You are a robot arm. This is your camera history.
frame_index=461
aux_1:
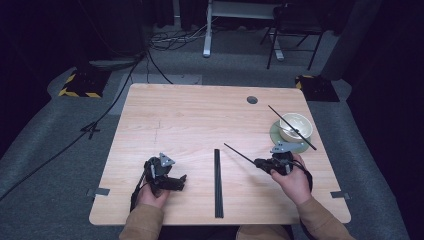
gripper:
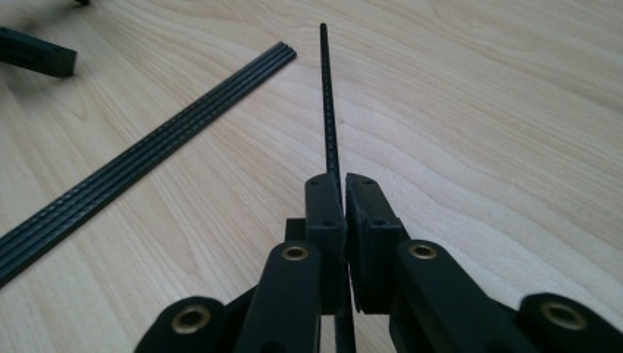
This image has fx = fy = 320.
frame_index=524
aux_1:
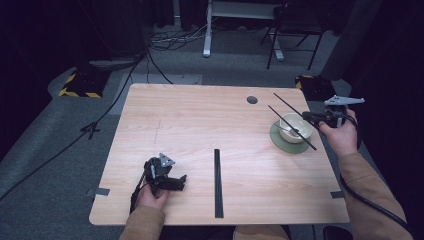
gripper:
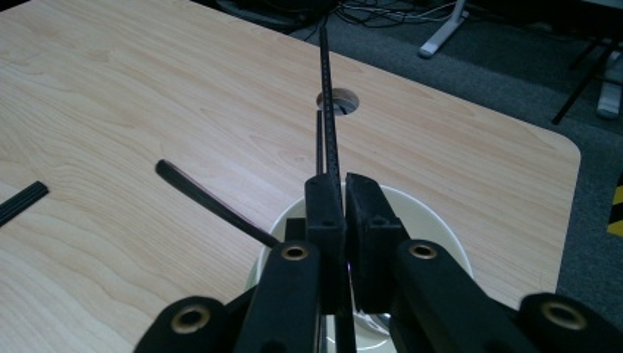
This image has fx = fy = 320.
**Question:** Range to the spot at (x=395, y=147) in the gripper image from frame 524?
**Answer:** 0.330 m.

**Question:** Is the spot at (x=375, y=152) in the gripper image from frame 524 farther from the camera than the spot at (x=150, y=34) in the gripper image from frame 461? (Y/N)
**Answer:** Y.

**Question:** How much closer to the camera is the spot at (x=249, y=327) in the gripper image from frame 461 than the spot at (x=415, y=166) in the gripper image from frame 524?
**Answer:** 0.265 m.

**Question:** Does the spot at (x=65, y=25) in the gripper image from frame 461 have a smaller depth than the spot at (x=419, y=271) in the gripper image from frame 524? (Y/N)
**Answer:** N.

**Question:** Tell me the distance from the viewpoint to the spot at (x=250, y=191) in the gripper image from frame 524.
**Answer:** 0.296 m.

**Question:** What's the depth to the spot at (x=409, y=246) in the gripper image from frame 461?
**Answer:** 0.071 m.

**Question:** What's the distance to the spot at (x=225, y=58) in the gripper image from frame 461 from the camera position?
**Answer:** 0.226 m.

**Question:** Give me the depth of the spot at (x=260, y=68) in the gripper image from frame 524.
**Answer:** 0.411 m.

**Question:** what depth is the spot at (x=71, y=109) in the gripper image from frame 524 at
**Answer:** 0.363 m.

